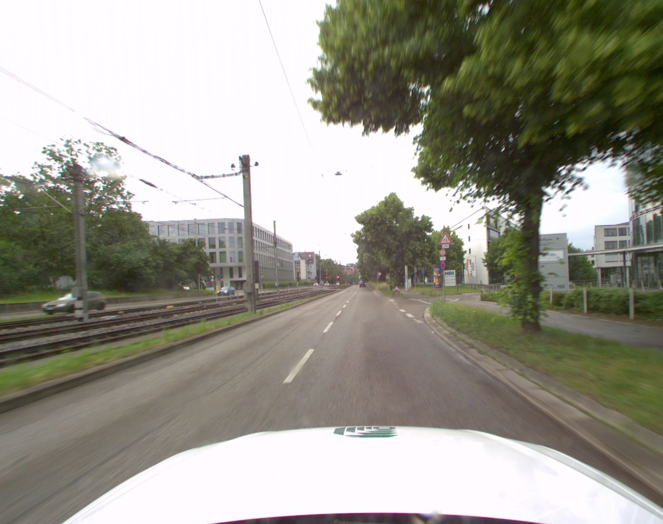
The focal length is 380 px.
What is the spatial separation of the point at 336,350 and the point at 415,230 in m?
29.8

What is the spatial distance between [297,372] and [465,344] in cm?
408

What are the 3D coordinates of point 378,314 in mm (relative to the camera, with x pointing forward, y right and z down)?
(17770, 2289, 2467)

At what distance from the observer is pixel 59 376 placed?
20.9ft

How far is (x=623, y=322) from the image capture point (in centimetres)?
1086

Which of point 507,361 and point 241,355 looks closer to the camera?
point 507,361

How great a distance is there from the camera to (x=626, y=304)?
38.7 ft

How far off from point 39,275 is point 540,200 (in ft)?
147

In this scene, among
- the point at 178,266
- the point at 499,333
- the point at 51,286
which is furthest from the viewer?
the point at 178,266

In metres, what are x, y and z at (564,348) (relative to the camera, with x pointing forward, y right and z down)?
(6.57, 4.29, 1.56)

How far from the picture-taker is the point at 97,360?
7.36m

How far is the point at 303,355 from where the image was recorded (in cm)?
819

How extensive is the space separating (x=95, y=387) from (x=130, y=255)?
45683 mm

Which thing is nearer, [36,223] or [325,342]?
[325,342]

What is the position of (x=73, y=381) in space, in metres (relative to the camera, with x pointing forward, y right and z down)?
(6.16, -4.01, 1.86)

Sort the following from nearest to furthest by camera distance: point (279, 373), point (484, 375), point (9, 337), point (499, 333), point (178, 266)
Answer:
point (484, 375), point (279, 373), point (499, 333), point (9, 337), point (178, 266)

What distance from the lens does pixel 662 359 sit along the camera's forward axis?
5.51m

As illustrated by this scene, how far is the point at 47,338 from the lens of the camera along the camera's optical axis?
13407 mm

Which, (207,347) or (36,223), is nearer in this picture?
(207,347)

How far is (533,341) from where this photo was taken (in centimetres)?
750

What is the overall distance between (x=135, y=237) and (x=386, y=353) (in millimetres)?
51543

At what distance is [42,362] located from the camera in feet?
26.7

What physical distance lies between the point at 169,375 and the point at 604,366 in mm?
7054
